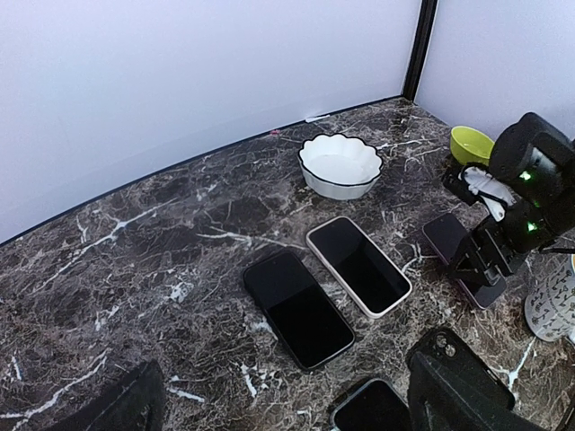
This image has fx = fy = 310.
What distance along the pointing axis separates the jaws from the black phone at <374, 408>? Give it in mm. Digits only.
101
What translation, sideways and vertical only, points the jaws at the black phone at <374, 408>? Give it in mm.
right by 94 and down by 201
